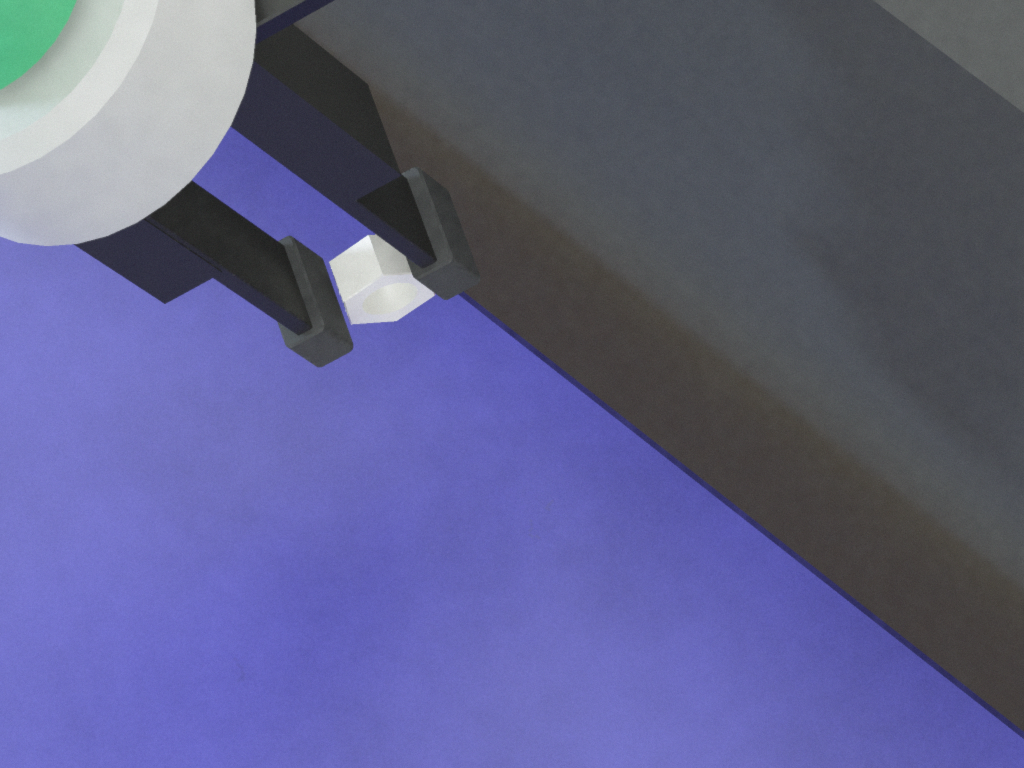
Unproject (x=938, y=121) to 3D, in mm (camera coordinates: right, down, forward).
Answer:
(83, -51, 890)

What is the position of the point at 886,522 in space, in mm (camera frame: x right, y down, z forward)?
(89, 33, 1092)

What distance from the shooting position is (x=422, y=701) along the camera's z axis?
3.375 ft

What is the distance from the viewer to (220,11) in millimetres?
834

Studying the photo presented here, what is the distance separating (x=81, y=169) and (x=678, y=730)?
26.2 cm

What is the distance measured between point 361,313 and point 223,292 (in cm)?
9.9

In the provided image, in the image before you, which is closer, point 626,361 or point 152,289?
point 152,289

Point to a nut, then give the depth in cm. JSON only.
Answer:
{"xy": [376, 282], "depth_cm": 96.2}

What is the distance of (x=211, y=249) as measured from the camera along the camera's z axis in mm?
922

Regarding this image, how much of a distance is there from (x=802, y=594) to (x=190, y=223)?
195mm

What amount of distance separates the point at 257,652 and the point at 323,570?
2.4 centimetres

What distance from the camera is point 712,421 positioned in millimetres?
1124

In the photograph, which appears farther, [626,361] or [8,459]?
[626,361]

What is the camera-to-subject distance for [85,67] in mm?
810

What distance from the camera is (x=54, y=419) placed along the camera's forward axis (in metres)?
1.053

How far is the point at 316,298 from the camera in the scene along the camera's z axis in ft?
3.156

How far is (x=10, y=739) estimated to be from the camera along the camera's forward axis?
40.37 inches

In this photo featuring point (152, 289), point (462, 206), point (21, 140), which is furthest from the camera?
point (462, 206)
